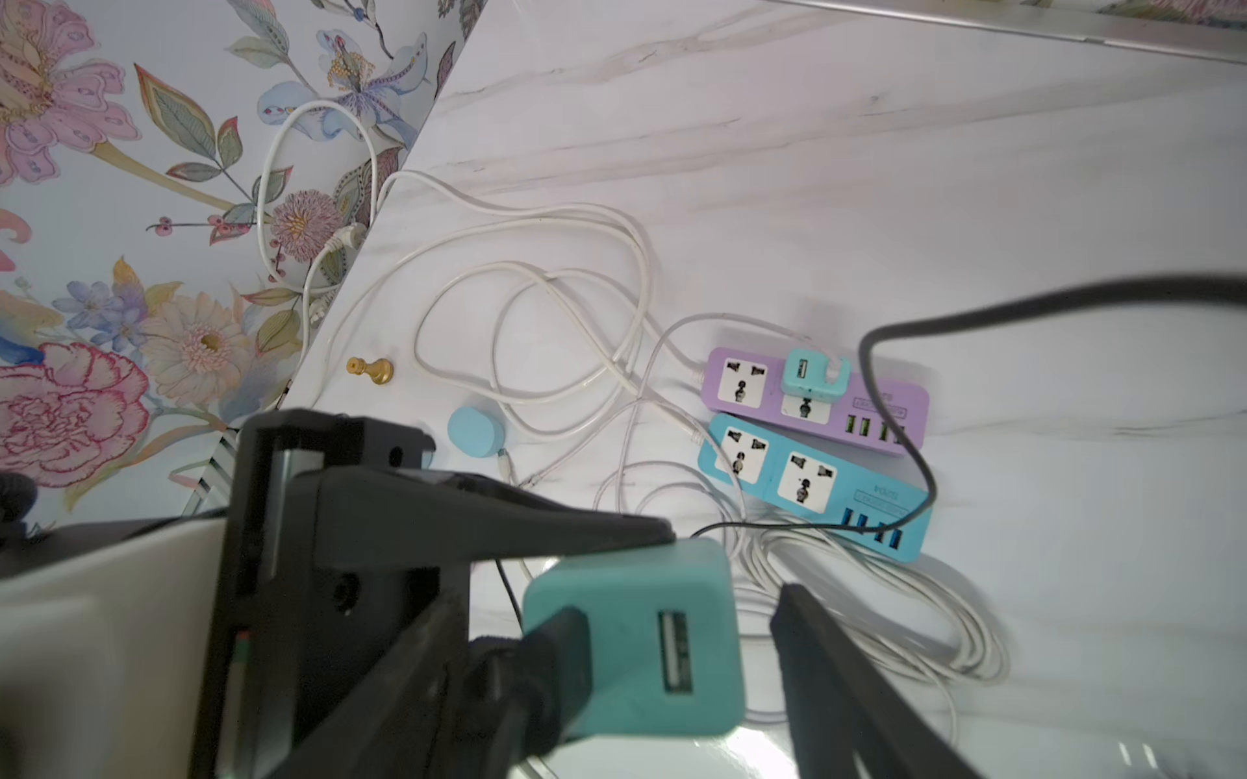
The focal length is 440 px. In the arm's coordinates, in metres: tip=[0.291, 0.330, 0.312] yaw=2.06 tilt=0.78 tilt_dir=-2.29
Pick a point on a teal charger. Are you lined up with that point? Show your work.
Teal charger: at (655, 602)
Where the gripper would land, going straight down: (613, 620)
Error right in the picture ≈ 0.010 m
Error up in the picture ≈ 0.005 m
Picture right, in the arm's axes = (cos(yaw), sin(yaw)) = (cos(2.06), sin(2.06)) = (-0.470, 0.883)
Picture up, in the arm's axes = (-sin(yaw), cos(yaw)) = (-0.883, -0.470)
Move = error right × picture right + error up × picture up = 0.010 × (-0.470, 0.883) + 0.005 × (-0.883, -0.470) = (-0.009, 0.006) m
New position = tip + move = (0.291, 0.330) + (-0.009, 0.006) = (0.282, 0.336) m
Length of the move = √((-0.009)² + 0.006²) = 0.011 m
Lined up (within 0.02 m)? 0.011 < 0.02, so yes
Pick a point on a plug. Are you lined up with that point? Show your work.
Plug: at (812, 380)
Where the gripper would land, going straight down: (613, 620)
Error right in the picture ≈ 0.068 m
Error up in the picture ≈ 0.098 m
Picture right, in the arm's axes = (cos(yaw), sin(yaw)) = (cos(2.06), sin(2.06)) = (-0.470, 0.883)
Picture up, in the arm's axes = (-sin(yaw), cos(yaw)) = (-0.883, -0.470)
Move = error right × picture right + error up × picture up = 0.068 × (-0.470, 0.883) + 0.098 × (-0.883, -0.470) = (-0.118, 0.014) m
New position = tip + move = (0.291, 0.330) + (-0.118, 0.014) = (0.173, 0.344) m
Length of the move = √((-0.118)² + 0.014²) = 0.119 m
Lined up (within 0.02 m)? 0.119 ≥ 0.02, so no
